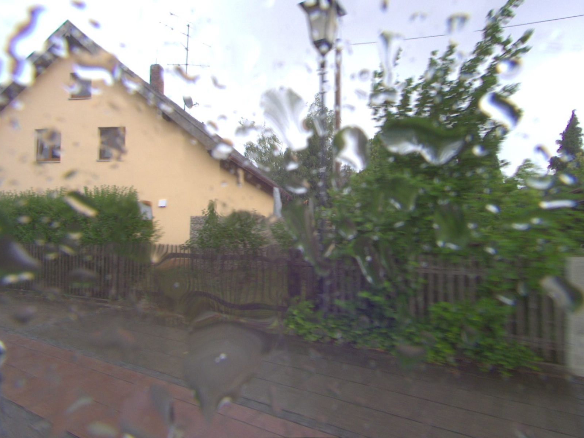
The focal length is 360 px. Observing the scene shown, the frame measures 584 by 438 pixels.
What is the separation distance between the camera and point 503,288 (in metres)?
3.63

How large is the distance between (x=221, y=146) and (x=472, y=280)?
981 cm

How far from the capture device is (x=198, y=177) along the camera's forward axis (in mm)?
12845

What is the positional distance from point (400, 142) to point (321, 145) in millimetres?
1368

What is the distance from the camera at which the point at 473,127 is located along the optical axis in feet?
13.4

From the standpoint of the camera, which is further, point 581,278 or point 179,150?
point 179,150

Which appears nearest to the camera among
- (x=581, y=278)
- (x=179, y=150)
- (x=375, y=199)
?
(x=581, y=278)

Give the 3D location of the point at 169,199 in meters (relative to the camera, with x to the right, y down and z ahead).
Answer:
(-4.37, -0.68, 13.03)

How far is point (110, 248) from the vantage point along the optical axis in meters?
7.12

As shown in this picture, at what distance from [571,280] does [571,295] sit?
13cm

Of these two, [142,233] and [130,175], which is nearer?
[142,233]

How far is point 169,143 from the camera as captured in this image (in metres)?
13.1

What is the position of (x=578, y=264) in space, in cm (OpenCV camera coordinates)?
(270, 41, 326)

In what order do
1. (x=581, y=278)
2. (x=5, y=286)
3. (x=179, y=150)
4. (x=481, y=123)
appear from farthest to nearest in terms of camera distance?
(x=179, y=150) > (x=5, y=286) > (x=481, y=123) > (x=581, y=278)

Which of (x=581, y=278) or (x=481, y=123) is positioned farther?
(x=481, y=123)

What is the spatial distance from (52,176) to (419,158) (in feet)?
46.5

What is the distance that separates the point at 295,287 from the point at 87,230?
4551mm

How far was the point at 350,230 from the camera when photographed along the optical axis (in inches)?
175

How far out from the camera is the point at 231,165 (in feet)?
45.0

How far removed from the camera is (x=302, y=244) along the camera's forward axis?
1000 centimetres

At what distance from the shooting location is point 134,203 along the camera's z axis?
705 cm

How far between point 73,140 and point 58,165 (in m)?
1.07

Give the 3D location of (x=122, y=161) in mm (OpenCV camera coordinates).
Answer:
(-6172, -2010, 13422)
